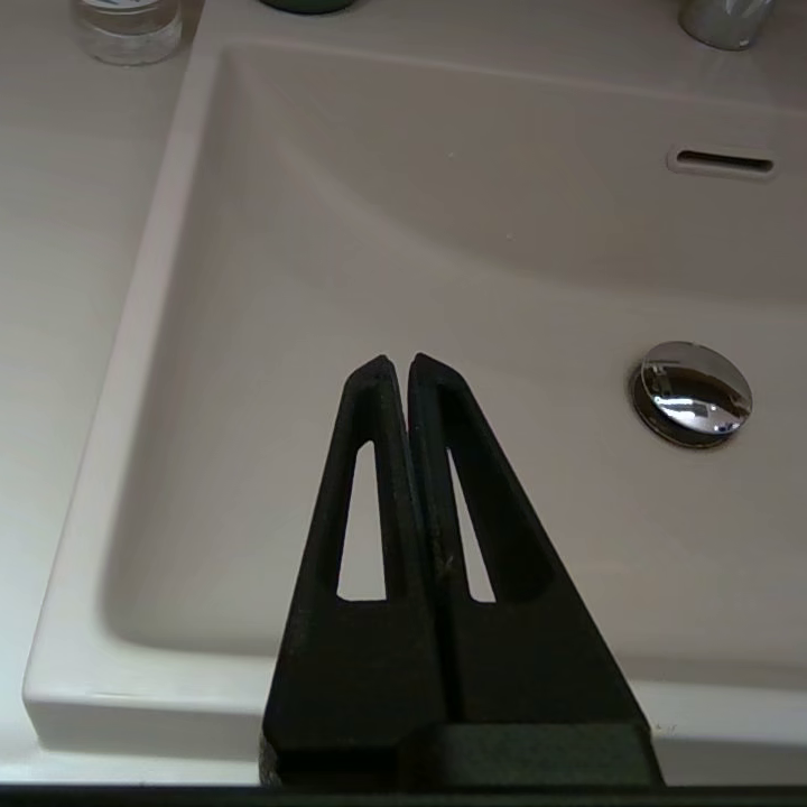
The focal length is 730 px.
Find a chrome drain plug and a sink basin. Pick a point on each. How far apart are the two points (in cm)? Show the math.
Chrome drain plug: at (692, 399), depth ≈ 42.8 cm
Sink basin: at (528, 205), depth ≈ 44.0 cm
Offset in the image plane ≈ 15.1 cm
Depth offset = 44.0 - 42.8 = 1.2 cm
Straight-line distance = √(offset in the image plane² + depth offset²) = √(15.1² + 1.2²) = 15.1 cm
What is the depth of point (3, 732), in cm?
26.1
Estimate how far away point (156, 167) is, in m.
0.414
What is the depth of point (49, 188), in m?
0.398
